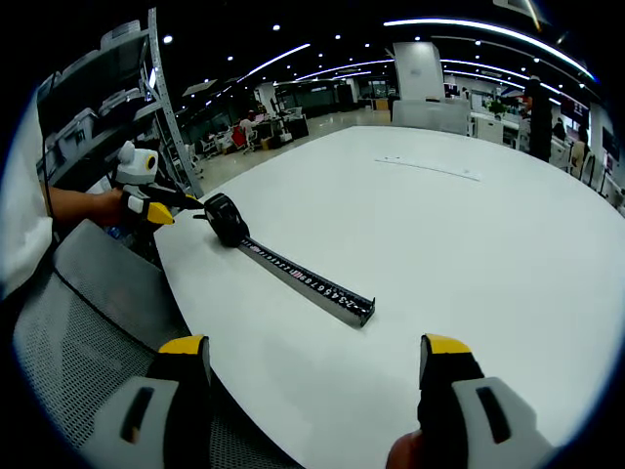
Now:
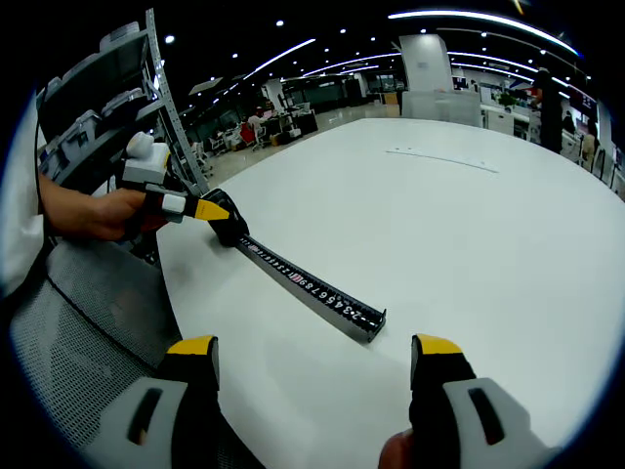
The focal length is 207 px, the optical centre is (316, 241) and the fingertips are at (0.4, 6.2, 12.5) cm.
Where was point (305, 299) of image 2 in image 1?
[304, 291]
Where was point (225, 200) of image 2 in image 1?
[228, 205]
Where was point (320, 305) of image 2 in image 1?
[319, 296]
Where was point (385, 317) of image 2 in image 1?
[374, 304]
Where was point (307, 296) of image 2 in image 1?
[306, 289]
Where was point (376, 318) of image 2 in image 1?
[367, 306]
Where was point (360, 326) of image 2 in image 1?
[354, 313]
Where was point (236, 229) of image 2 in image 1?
[238, 231]
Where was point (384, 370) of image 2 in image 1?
[375, 350]
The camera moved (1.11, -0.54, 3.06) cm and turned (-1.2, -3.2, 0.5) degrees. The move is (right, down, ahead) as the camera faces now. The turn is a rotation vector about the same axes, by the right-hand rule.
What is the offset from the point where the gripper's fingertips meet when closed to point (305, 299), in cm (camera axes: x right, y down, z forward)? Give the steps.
Match in image 1: (304, 291)
Lens distortion: small
With the camera's turn undone = (304, 291) rotated by (1.2, 3.2, -0.5) degrees = (316, 286)
Parallax in y = 286 - 299 = -13 px
Pixels from centre = 286 - 241 = 45 px
Depth = (focal length × move down - pixels from centre × move ahead) / parallax = (207 × (-0.54) - 45 × 3.06) / (-13) = (-111.78 - 137.7) / (-13) = -249.48 / (-13) = 19.2 cm
Right of the camera = (x - centre x) × depth / focal length = (305 - 316) × 19.2 / 207 = -1.0 cm
Down from the camera = (y - centre y) × depth / focal length = (299 - 241) × 19.2 / 207 = 5.4 cm
From the fingertips = (right, down, depth) - fingertips = (-1.0, 5.4, 19.2) - (0.4, 6.2, 12.5) = (-1.4, -0.8, 6.7) cm
Between the fingers? no
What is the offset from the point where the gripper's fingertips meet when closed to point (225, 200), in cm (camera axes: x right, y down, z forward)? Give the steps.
Match in image 1: (228, 205)
Lens distortion: small
With the camera's turn undone = (228, 205) rotated by (1.2, 3.2, -0.5) degrees = (241, 202)
Parallax in x = 241 - 225 = 16 px
Pixels from centre = 241 - 316 = -75 px
Depth = (focal length × move right - pixels from centre × move ahead) / parallax = (207 × 1.11 - (-75) × 3.06) / 16 = (229.77 - (-229.5)) / 16 = 459.27 / 16 = 28.7 cm
Right of the camera ≈ -13.8 cm
Down from the camera ≈ -6.2 cm
From the fingertips = (right, down, depth) - fingertips = (-13.8, -6.2, 28.7) - (0.4, 6.2, 12.5) = (-14.2, -12.4, 16.2) cm
Between the fingers? no
